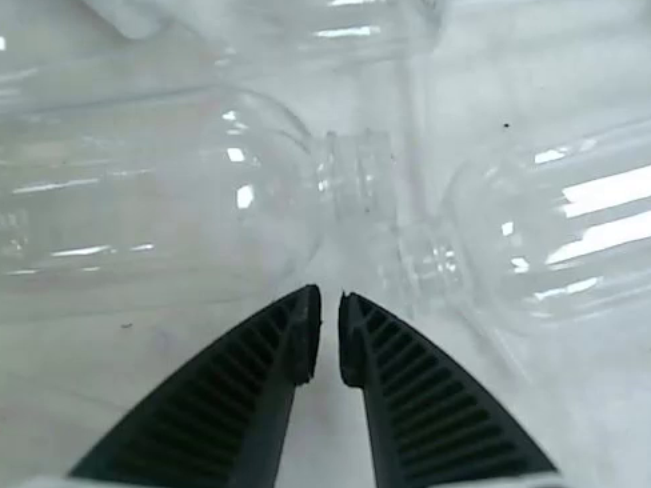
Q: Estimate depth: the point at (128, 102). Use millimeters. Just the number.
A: 147
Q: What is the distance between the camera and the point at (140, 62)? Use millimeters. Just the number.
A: 148
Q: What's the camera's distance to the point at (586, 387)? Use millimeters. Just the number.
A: 140
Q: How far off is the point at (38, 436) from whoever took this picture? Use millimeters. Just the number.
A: 148
